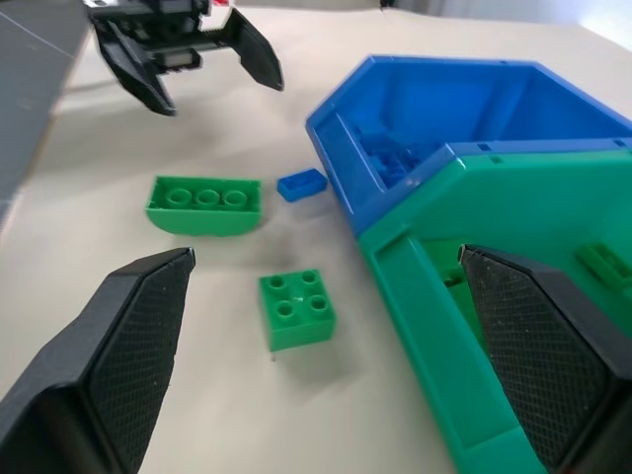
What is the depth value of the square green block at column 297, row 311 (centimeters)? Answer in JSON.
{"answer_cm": 18.2}
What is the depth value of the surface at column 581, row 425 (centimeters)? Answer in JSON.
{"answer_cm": 6.0}
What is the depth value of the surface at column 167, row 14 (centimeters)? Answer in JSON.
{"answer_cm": 26.3}
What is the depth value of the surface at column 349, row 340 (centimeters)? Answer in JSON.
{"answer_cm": 19.4}
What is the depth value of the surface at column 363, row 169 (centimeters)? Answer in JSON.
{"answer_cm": 22.6}
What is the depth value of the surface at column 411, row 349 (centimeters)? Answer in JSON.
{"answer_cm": 16.3}
